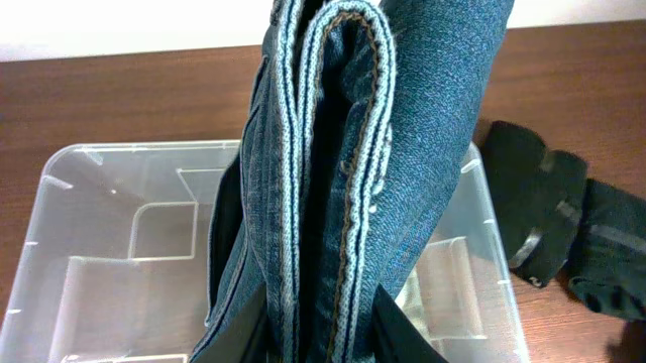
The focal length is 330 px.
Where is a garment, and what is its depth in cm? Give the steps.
Pixel: (607, 263)
Edges: (606, 185), (606, 314)
Apparent size = 314 - 185 = 129 px
Real size ≈ 15.6 cm
Distance from the camera = focal length × real size / apparent size = 330 × 15.6 / 129 = 39.9 cm
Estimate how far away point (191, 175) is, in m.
0.331
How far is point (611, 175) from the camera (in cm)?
45.7
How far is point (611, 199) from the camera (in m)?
0.404
